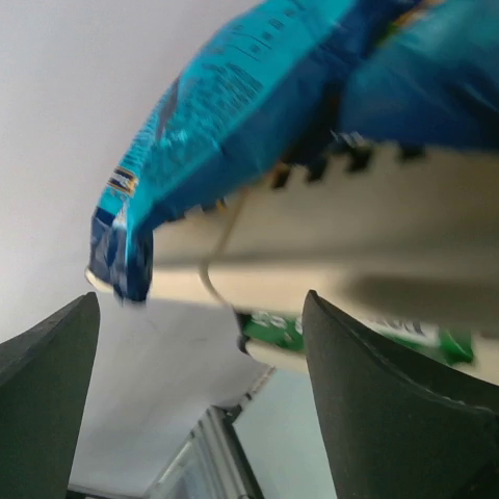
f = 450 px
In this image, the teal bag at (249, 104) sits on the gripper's right.
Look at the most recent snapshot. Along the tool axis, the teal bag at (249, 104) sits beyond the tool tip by 0.072 metres.
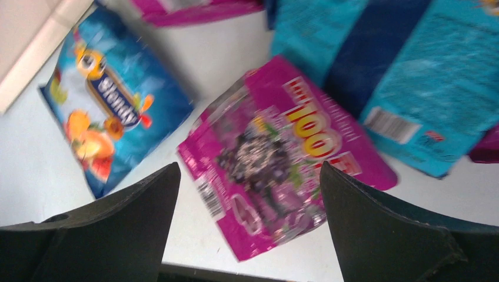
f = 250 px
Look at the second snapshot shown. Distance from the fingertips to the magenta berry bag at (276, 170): 0.058 metres.
